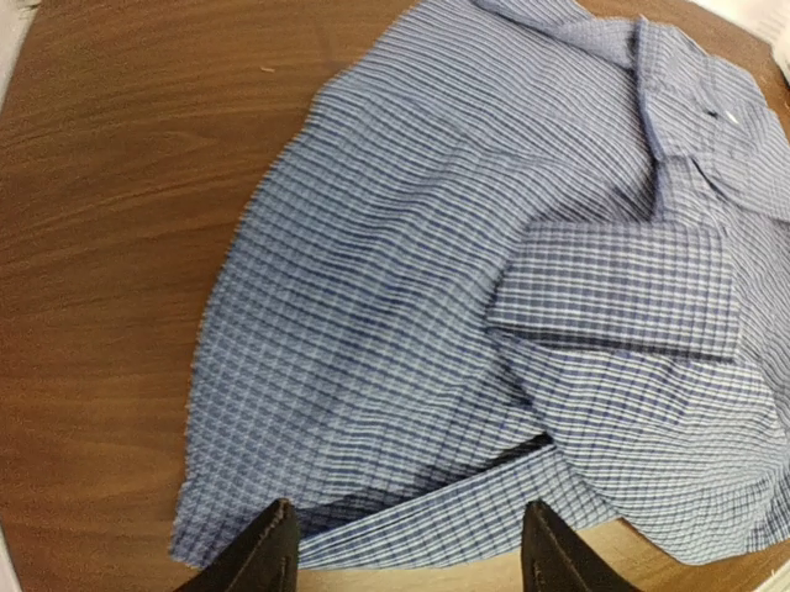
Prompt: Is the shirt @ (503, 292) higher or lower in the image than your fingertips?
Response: Higher

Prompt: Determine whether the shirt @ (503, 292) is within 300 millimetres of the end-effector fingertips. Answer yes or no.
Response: Yes

